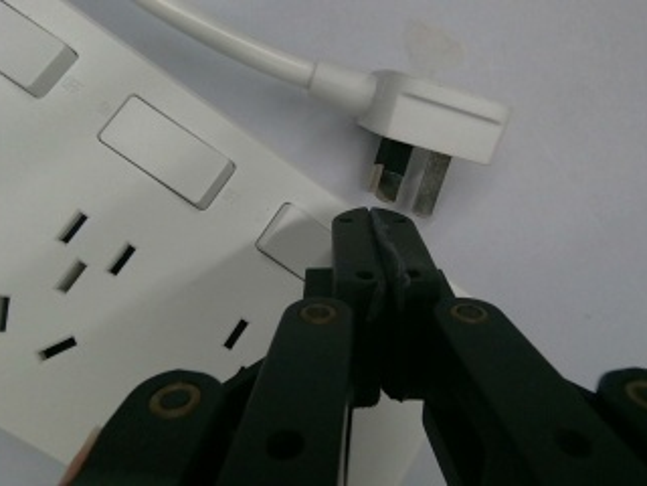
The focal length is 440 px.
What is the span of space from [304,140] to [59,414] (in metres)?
0.10

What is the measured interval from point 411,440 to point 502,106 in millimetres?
87

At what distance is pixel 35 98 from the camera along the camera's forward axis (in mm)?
102

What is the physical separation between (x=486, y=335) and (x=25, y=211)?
0.10 metres

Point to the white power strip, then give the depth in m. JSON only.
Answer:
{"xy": [61, 191], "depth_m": 0.101}

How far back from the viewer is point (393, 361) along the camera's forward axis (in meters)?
0.08

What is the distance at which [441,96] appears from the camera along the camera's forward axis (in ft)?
0.35

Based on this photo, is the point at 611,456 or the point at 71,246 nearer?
the point at 611,456

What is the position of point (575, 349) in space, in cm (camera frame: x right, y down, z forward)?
(8.7, 3.7, 14.8)

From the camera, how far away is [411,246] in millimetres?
88

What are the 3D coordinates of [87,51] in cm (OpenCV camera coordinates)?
(-5.5, -4.5, 10.4)

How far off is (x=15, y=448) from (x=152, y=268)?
6.5 cm

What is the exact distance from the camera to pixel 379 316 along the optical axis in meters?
0.08

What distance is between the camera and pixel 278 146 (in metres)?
0.13

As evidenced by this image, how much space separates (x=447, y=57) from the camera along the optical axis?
0.482 ft

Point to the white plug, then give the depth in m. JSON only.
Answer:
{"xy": [435, 126], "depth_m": 0.110}

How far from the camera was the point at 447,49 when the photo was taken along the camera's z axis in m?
0.15

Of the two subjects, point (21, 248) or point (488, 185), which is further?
point (488, 185)

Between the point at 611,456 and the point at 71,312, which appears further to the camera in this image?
the point at 71,312
